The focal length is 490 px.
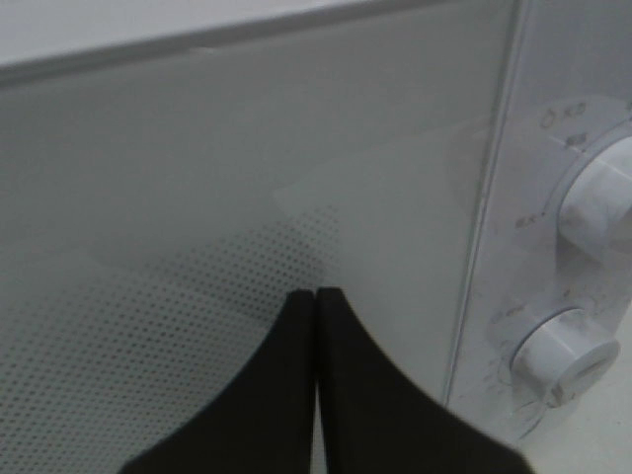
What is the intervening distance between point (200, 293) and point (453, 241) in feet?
0.213

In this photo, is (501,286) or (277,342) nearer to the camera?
(277,342)

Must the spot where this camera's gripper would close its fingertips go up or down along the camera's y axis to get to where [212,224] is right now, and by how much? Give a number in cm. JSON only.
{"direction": "up", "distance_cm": 3.0}

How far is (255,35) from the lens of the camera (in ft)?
0.273

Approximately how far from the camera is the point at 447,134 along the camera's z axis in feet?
0.355

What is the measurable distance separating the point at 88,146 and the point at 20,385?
0.173ft

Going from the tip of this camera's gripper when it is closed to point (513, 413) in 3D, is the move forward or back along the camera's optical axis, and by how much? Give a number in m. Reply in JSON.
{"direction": "forward", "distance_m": 0.062}

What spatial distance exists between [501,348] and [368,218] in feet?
0.240

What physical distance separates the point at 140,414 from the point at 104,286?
1.51 inches

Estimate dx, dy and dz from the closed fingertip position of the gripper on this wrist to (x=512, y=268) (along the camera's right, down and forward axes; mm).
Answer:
(54, -17, 13)

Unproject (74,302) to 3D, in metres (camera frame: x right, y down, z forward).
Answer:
(-0.046, 0.017, 0.094)

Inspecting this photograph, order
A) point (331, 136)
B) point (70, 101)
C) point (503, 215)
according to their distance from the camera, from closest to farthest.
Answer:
point (70, 101), point (331, 136), point (503, 215)

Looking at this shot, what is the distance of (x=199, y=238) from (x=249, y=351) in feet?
0.120

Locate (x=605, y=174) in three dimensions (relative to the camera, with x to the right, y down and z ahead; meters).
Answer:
(0.069, -0.010, 0.116)

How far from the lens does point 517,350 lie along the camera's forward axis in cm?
15.5

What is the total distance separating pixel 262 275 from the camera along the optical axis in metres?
0.110

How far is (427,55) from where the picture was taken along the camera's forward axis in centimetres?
9.6

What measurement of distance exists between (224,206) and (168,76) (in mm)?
27

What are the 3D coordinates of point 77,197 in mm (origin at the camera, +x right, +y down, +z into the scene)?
(-41, -3, 85)

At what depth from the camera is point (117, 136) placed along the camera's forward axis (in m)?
0.083

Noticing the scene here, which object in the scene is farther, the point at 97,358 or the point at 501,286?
the point at 501,286

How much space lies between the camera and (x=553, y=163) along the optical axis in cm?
11.8

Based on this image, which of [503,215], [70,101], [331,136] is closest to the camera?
[70,101]

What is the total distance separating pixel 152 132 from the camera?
0.277 ft

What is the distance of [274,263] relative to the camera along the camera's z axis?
0.109m

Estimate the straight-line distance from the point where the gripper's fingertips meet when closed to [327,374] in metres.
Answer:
0.034

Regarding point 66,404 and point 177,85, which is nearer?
point 177,85
